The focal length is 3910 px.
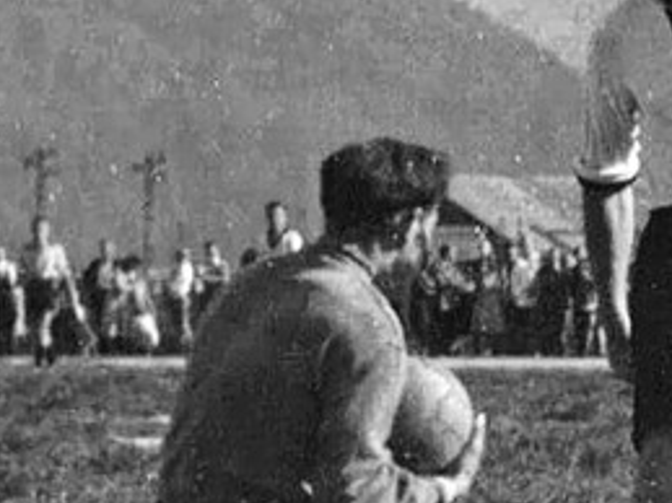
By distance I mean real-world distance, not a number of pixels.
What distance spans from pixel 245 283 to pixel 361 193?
285mm

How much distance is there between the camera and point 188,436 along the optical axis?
7.52 m

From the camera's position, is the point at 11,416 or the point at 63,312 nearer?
the point at 11,416

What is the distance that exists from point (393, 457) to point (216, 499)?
38 cm

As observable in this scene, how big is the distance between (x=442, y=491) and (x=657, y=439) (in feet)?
2.95

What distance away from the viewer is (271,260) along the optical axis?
743 centimetres

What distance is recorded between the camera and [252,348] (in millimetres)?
7345

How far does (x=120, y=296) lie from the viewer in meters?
51.2

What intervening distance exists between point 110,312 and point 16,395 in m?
19.3

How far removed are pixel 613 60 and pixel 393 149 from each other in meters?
0.97

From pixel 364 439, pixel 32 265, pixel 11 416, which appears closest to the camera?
pixel 364 439

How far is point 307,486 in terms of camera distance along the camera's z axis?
7359mm

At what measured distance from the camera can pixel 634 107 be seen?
27.4 ft

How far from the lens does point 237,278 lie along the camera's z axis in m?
7.49

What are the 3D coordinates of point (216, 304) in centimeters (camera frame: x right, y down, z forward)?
(-23, 10, 751)

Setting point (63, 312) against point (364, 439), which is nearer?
point (364, 439)

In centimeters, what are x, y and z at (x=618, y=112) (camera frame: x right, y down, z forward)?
(60, -29, 835)

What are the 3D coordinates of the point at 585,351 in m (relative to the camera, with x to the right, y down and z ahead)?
(3.12, 1.25, 49.12)

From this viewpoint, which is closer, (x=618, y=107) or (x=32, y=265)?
(x=618, y=107)

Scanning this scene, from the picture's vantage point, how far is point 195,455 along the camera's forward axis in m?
7.50

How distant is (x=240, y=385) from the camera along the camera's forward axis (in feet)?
24.2

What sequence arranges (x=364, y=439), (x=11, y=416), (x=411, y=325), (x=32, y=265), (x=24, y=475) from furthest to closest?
(x=411, y=325), (x=32, y=265), (x=11, y=416), (x=24, y=475), (x=364, y=439)

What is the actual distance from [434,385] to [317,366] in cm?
48
